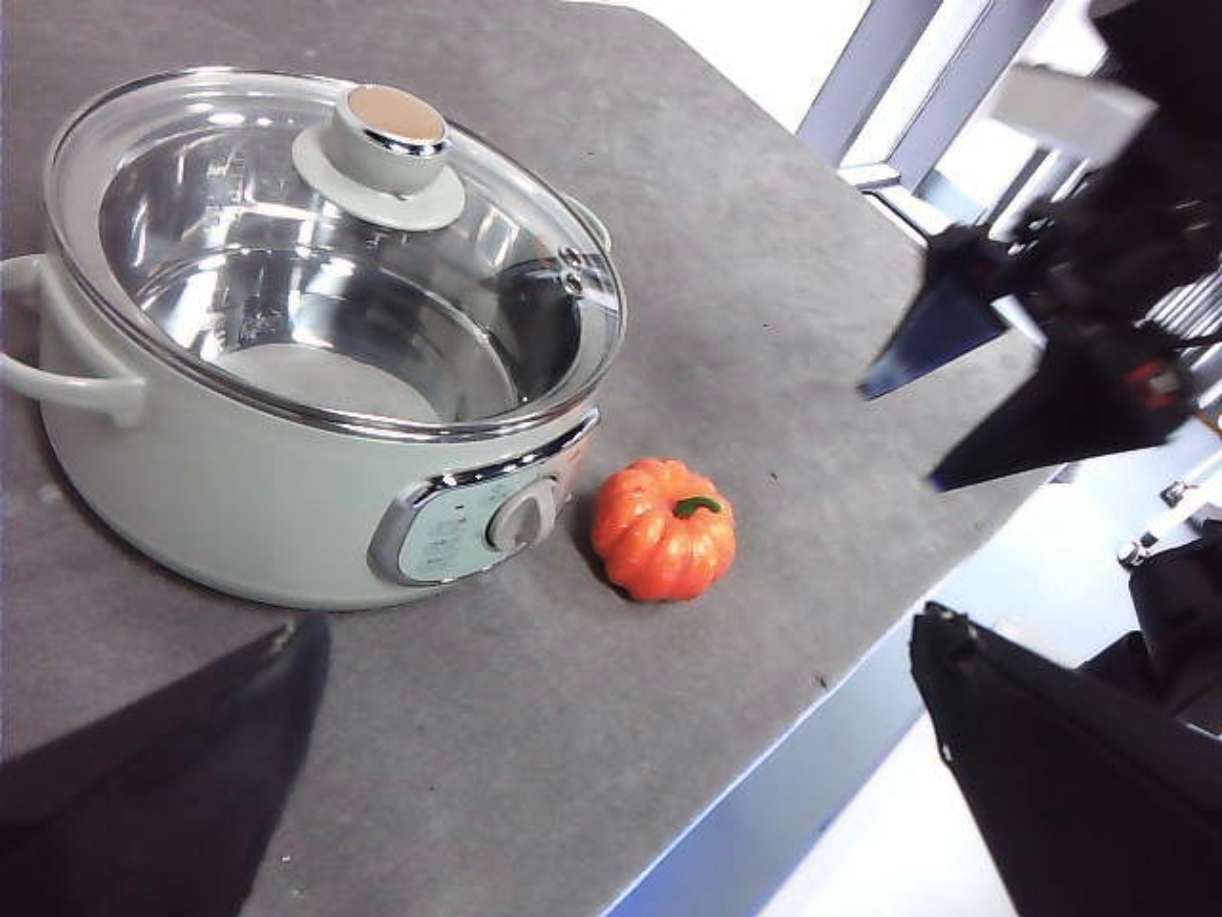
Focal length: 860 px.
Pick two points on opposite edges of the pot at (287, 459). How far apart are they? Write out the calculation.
Actual size ≈ 22.2 cm
Opposite edges: (202, 585), (400, 90)
Apparent size = sqrt((400 - 202)^2 + (585 - 90)^2) = 533 px
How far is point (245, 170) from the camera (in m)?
0.42
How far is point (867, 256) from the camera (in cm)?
92.6
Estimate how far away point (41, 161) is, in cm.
53.6
